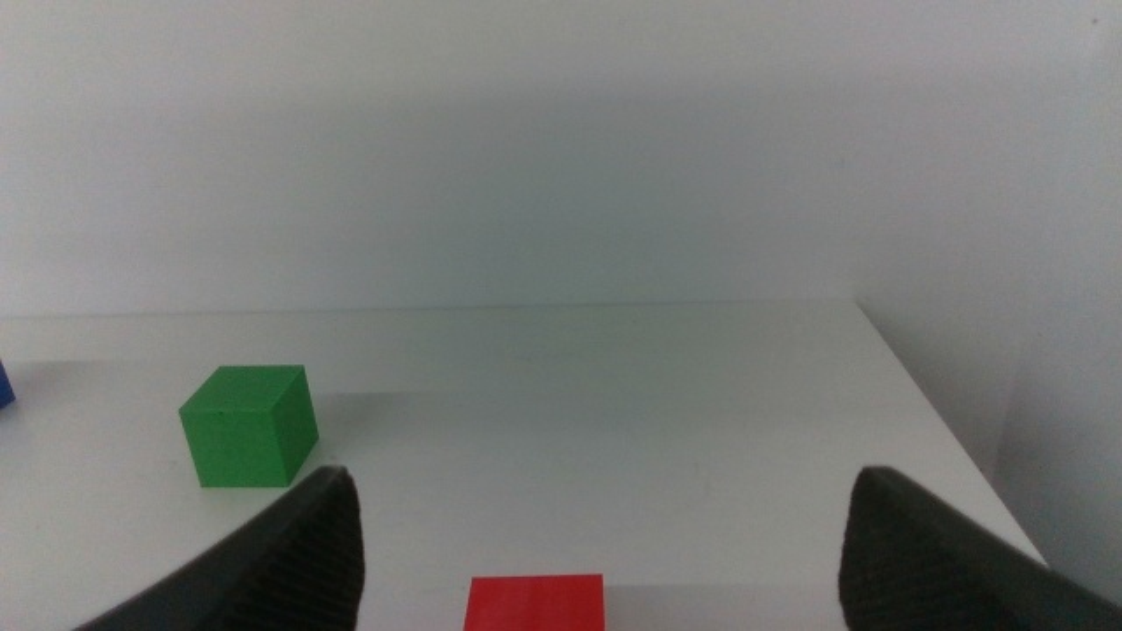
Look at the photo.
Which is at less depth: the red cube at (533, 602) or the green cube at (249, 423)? the red cube
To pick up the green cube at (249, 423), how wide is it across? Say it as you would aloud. three inches
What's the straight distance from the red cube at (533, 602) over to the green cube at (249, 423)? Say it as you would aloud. nine inches
